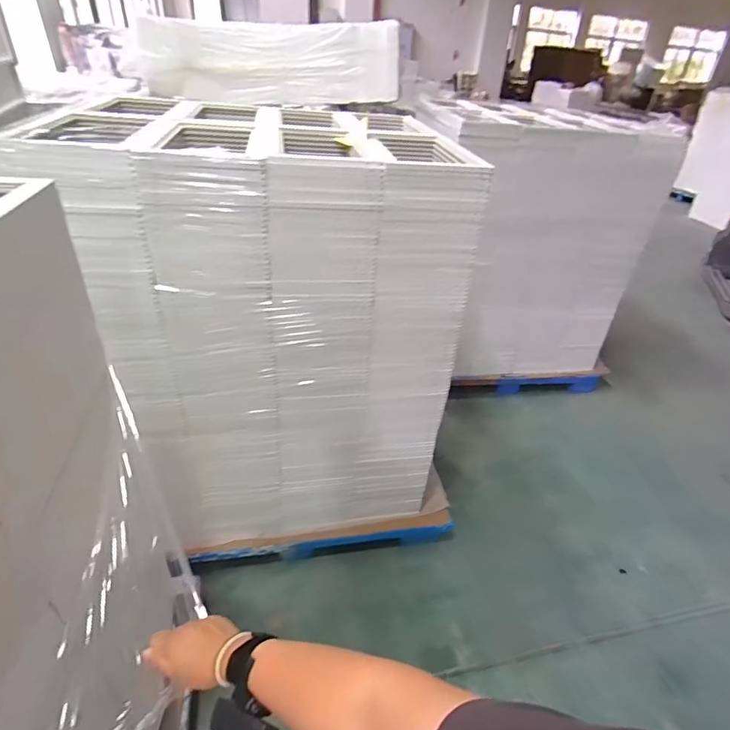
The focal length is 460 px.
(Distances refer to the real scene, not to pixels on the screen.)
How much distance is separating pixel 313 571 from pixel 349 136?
149.8cm

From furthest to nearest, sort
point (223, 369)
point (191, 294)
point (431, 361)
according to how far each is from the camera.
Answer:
1. point (431, 361)
2. point (223, 369)
3. point (191, 294)

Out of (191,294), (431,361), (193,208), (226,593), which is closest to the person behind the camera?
(193,208)

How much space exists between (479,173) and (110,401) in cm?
94.5

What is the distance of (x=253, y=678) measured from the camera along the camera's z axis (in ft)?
1.556

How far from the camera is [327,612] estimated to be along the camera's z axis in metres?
1.697

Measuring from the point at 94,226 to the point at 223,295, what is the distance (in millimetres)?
301

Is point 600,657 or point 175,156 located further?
point 600,657

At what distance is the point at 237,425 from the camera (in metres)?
1.484

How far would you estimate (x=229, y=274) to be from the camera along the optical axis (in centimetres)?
116.7

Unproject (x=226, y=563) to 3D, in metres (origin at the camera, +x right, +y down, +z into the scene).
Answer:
(-0.508, 0.733, 1.666)

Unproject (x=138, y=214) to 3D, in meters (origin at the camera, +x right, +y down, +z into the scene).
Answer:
(-0.494, -0.326, 1.048)

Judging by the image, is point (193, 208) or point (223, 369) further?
point (223, 369)

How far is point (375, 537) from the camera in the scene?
1.742m

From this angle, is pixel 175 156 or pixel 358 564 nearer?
pixel 175 156

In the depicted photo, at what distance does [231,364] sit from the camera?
1.321 meters

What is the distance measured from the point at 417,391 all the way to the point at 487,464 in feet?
3.027

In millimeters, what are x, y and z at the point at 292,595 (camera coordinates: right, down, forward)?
(-272, 876, 1703)

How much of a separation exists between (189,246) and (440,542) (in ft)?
4.985

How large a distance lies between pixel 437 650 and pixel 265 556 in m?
0.720

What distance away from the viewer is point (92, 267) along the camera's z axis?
1.070 m

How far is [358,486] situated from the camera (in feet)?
5.604

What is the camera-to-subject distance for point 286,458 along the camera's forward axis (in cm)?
158.1
